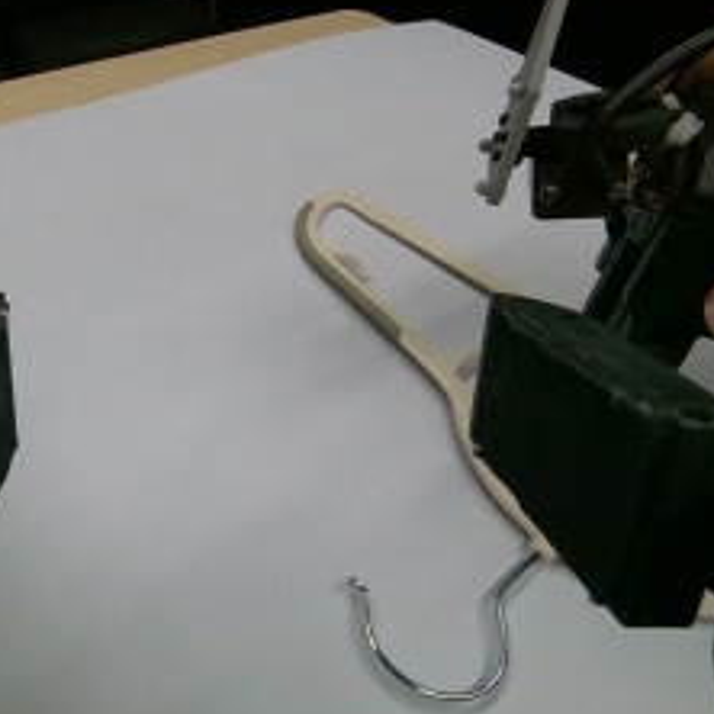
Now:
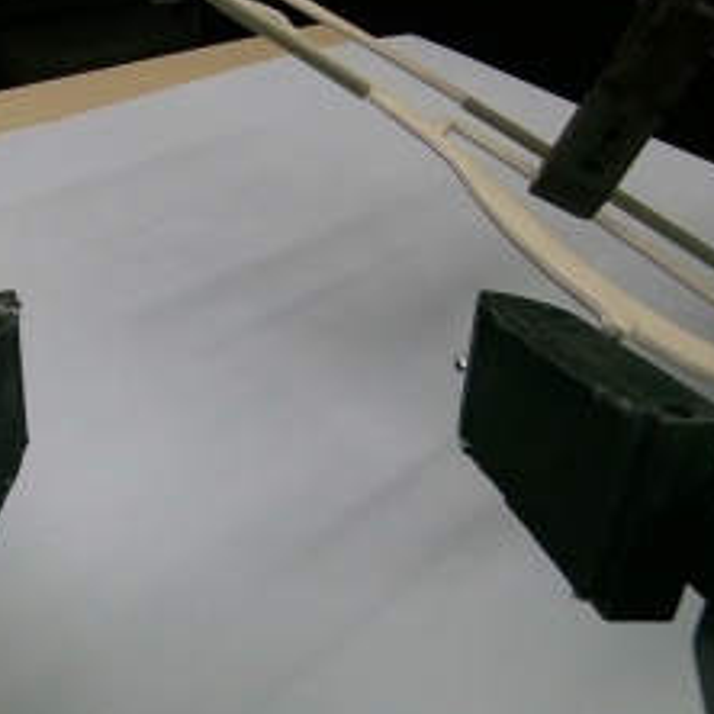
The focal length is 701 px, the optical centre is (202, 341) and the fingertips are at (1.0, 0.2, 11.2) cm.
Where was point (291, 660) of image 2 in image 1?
[316, 644]
